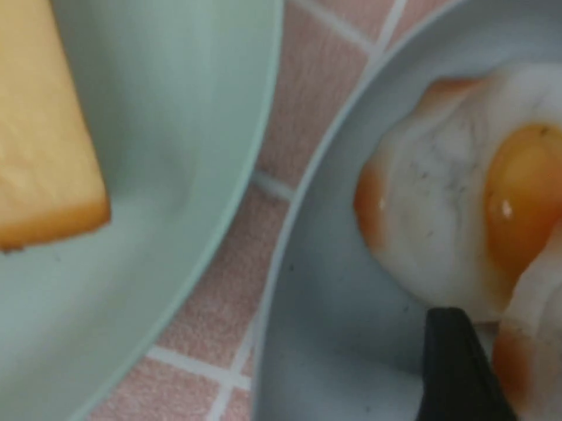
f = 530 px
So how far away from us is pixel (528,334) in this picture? 102mm
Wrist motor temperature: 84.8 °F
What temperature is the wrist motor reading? 84.8 °F
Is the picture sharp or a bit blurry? The picture is a bit blurry and soft.
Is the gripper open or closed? It isn't possible to tell from this photo, as too little of the gripper can be seen.
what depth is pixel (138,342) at 83mm
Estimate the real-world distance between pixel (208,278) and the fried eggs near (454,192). 59mm
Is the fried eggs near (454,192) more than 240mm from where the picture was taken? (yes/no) no
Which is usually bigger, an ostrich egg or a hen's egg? An ostrich egg
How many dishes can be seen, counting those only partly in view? Two dishes
